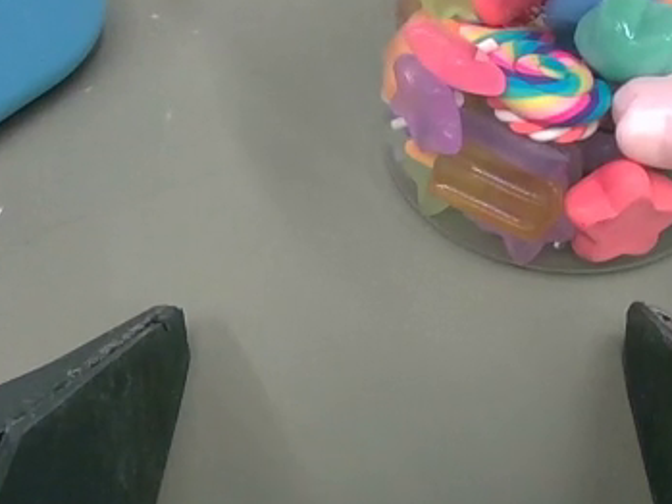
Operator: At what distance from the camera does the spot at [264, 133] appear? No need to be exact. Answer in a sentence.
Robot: The z-distance from the camera to the spot at [264, 133] is 192mm.
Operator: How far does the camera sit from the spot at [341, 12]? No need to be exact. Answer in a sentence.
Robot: The estimated depth of the spot at [341, 12] from the camera is 217mm.
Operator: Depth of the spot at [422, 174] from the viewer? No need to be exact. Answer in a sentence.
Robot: From the lens, the spot at [422, 174] is about 159mm away.
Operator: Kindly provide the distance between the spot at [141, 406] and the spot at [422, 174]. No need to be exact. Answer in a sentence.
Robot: Measured in 3D, the distance from the spot at [141, 406] to the spot at [422, 174] is 73mm.
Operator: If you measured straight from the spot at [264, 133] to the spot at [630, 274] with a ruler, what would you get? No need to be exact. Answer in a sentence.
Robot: Between the spot at [264, 133] and the spot at [630, 274], the distance is 95mm.
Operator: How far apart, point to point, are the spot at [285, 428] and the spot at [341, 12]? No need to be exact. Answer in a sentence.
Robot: The spot at [341, 12] lies at a distance from the spot at [285, 428] of about 126mm.
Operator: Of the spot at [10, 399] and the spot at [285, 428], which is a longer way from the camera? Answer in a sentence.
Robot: From the camera's viewpoint, the farther of the spot at [10, 399] and the spot at [285, 428] is the spot at [285, 428].
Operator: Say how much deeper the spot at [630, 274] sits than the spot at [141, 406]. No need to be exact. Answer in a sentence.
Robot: Measured from the camera, the spot at [630, 274] sits behind the spot at [141, 406] by 28mm.
